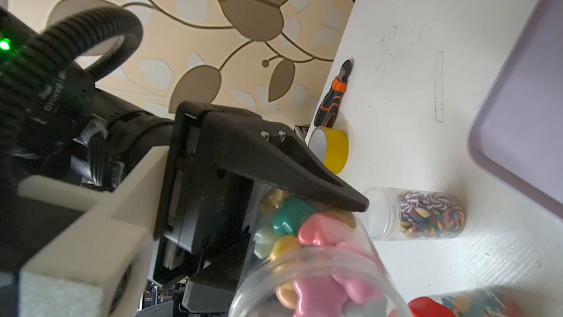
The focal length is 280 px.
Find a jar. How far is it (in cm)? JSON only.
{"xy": [406, 214], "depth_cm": 28.7}
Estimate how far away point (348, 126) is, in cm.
55.3
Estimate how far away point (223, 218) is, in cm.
16.3
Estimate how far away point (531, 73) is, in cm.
26.7
